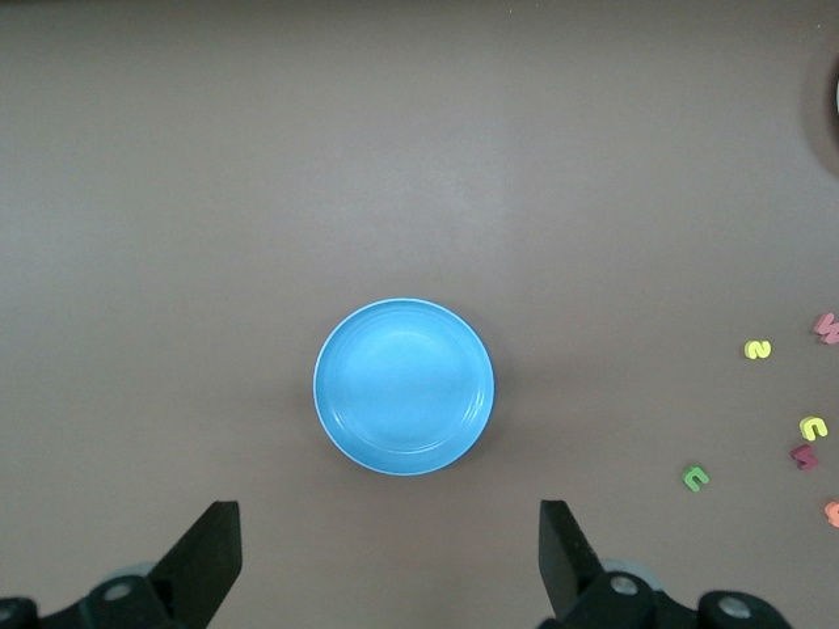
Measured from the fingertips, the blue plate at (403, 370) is 40.8 centimeters away.
